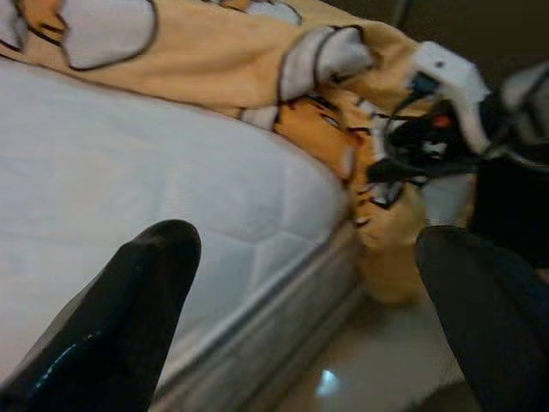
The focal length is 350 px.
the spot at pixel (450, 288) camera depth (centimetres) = 8.4
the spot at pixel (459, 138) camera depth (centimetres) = 29.4
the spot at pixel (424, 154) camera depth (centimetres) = 31.6
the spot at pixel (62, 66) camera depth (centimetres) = 42.1
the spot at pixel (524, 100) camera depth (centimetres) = 25.5
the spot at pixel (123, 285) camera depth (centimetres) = 6.5
